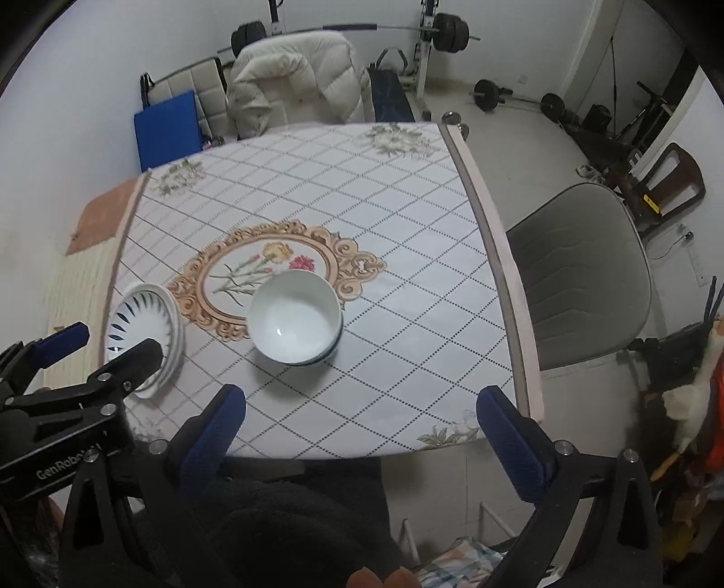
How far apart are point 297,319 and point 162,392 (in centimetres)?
28.9

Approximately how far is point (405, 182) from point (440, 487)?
1.083m

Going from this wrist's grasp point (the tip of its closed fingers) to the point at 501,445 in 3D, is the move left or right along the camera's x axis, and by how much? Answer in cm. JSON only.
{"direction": "right", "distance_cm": 5.3}

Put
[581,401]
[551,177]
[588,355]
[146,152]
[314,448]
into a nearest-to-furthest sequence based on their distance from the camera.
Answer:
[314,448], [588,355], [146,152], [581,401], [551,177]

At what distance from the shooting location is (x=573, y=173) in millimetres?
1464

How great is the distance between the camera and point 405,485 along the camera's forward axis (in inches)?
36.76

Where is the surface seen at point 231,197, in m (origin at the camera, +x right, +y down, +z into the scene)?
(-0.262, -0.226, 0.499)

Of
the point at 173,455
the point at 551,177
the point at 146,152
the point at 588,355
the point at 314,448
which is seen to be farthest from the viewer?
the point at 551,177

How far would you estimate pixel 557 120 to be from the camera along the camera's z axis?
65.47 inches

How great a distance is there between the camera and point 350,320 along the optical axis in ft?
1.359

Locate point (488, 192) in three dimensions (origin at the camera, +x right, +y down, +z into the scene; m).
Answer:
(0.262, -0.234, 0.490)

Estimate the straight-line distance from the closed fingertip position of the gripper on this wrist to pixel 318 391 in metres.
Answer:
0.272

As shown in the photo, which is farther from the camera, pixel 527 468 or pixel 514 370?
pixel 514 370

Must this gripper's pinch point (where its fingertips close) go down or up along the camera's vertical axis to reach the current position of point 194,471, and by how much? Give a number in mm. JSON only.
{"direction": "down", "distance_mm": 17}

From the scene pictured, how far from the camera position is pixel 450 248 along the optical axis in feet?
1.476

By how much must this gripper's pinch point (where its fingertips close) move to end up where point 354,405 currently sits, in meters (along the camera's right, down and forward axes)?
(-0.007, 0.100, 0.246)

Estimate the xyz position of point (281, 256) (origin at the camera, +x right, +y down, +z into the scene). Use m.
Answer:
(-0.130, -0.085, 0.450)

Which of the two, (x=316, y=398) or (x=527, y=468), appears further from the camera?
(x=316, y=398)

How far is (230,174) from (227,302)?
309 mm

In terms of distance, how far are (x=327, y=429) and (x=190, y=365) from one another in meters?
0.248

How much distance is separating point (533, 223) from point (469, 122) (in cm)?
156.7

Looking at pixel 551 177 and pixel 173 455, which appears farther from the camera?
pixel 551 177

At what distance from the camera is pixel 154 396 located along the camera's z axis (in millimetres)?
376

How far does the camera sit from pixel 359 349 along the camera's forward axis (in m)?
0.400

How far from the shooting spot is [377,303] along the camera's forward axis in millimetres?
422

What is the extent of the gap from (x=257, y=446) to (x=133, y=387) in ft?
1.020

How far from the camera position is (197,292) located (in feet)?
1.426
